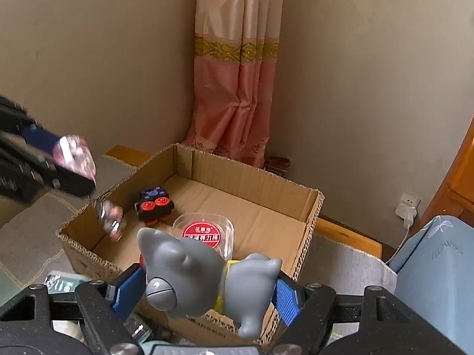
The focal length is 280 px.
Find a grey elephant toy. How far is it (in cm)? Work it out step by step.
Pixel: (190, 279)
Endpoints: (144, 265), (270, 301)
Apparent span = sqrt((270 - 144)^2 + (301 - 265)^2) = 131 px
True span ≈ 6.0 cm
Distance = focal length * true span / apparent span = 280 * 6.0 / 131 = 12.8 cm
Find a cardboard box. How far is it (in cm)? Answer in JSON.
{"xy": [272, 214], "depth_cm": 42.7}
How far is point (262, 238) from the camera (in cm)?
39.0
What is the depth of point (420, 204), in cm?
87.3
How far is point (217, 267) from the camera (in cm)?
12.7
